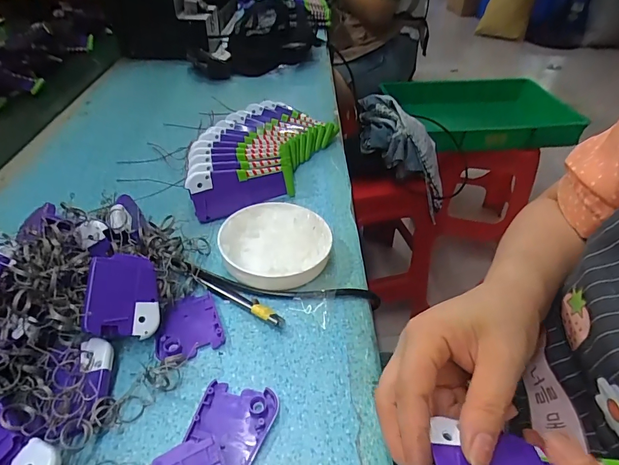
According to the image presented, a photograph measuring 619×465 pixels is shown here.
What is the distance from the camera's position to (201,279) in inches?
13.98

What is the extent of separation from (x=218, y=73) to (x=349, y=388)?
62.8 centimetres

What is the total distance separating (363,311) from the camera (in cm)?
34.6

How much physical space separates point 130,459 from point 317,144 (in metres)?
0.42

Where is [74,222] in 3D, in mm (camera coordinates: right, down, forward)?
(-198, -8, 331)

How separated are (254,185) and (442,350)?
0.28 meters

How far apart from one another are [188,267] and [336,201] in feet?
0.62

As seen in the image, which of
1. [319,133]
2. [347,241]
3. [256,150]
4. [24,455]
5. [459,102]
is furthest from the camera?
[459,102]

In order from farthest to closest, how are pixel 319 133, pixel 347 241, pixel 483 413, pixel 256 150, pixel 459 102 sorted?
pixel 459 102
pixel 319 133
pixel 256 150
pixel 347 241
pixel 483 413

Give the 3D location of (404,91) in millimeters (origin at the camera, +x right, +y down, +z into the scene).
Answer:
(309, -459, 1274)

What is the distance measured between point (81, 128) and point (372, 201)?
595 mm

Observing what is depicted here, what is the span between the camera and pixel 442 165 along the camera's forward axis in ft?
3.82

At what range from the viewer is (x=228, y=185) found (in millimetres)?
427

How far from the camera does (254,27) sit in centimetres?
78.3

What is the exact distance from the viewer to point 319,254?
14.49 inches

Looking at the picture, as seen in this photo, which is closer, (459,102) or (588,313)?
(588,313)

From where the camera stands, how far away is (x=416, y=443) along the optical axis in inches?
8.10

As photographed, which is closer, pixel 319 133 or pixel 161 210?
pixel 161 210

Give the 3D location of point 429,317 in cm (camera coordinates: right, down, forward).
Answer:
(7.4, 5.2, 24.1)

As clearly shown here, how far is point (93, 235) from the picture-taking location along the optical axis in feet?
1.09

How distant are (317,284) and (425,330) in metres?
0.14

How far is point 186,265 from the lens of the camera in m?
0.36
